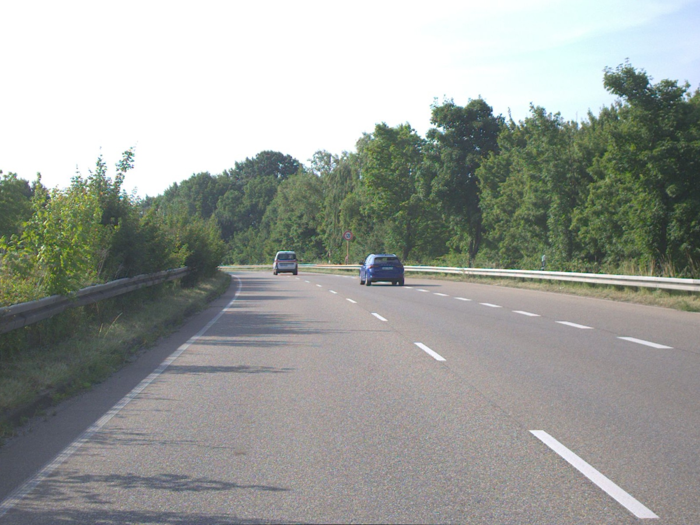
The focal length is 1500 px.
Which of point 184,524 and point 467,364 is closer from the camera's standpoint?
point 184,524

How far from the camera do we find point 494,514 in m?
8.86

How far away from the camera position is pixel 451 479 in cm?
1017

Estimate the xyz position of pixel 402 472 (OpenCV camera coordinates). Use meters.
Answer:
(0.37, 1.47, 10.54)

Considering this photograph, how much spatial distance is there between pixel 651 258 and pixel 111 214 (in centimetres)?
3418

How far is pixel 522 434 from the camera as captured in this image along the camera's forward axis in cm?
1257

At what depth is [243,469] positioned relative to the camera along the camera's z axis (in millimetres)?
10571

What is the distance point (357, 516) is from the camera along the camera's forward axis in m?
8.81

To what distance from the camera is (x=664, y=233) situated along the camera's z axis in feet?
163

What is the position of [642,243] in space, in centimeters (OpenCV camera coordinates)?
(1051, -67, 5407)

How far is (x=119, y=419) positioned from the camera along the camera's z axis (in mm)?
13756

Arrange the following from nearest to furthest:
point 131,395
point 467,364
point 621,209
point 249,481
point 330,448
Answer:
point 249,481, point 330,448, point 131,395, point 467,364, point 621,209

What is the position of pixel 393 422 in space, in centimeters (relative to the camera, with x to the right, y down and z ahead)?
(39, 143, 1342)

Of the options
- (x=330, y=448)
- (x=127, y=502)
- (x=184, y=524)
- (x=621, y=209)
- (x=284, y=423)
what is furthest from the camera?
(x=621, y=209)

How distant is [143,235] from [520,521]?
835 inches

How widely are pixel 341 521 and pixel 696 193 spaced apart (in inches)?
1604

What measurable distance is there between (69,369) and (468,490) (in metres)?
8.04

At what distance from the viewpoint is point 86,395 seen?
51.3ft

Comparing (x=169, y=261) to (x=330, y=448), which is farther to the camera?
(x=169, y=261)

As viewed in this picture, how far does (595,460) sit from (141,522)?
3.87m

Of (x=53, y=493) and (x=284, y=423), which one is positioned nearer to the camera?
(x=53, y=493)

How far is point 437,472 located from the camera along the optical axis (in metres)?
10.5

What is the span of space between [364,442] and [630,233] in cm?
4590
